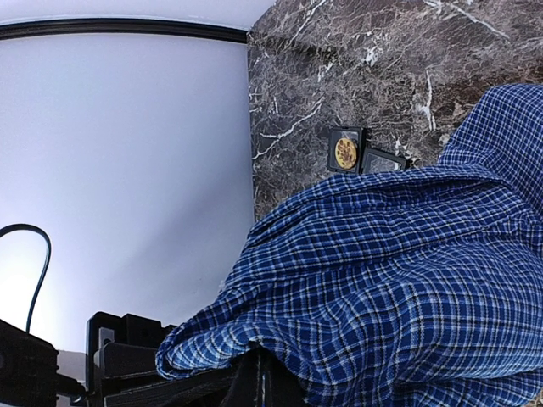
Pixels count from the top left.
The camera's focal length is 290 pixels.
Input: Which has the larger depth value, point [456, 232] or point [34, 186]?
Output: Point [34, 186].
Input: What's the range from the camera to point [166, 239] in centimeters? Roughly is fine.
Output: About 64 centimeters.
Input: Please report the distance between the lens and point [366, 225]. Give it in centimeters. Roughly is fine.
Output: About 14 centimeters.
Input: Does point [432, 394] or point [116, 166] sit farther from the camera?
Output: Point [116, 166].
